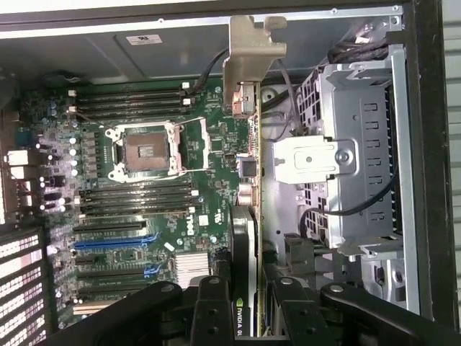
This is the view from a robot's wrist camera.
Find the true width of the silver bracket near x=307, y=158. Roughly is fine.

2 inches

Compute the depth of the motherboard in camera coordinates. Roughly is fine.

15 inches

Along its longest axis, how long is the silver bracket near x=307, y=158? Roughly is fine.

3 inches

